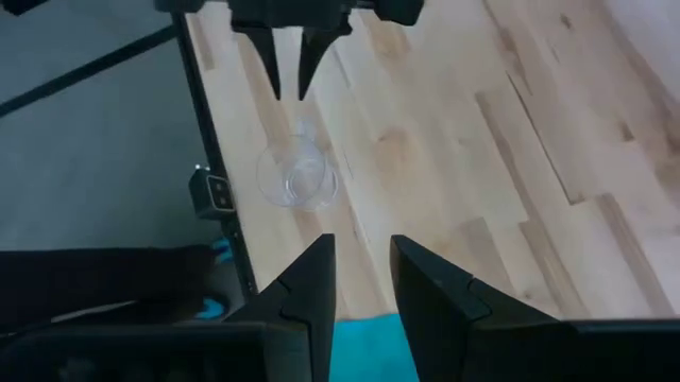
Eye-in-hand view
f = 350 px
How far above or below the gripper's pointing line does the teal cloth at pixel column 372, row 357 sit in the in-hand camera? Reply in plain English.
I'd say 9.7 in down.

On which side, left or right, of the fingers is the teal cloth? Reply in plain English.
My answer: right.

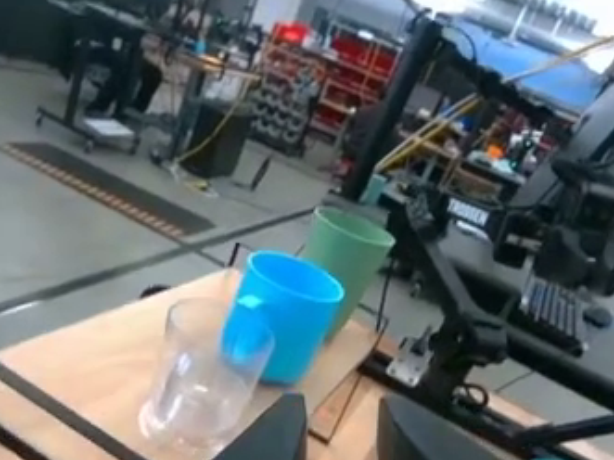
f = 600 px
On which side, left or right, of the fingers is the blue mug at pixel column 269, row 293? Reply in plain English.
My answer: left.

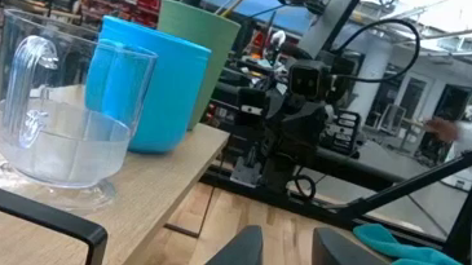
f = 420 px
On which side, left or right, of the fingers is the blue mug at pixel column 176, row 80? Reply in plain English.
My answer: left.

